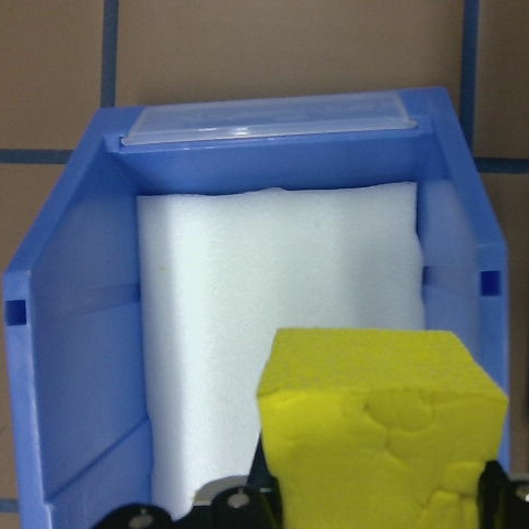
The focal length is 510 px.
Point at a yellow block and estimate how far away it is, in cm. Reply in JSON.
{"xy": [381, 419], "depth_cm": 12.2}
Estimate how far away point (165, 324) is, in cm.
31.0
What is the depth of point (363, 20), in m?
0.333
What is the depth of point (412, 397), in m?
0.121
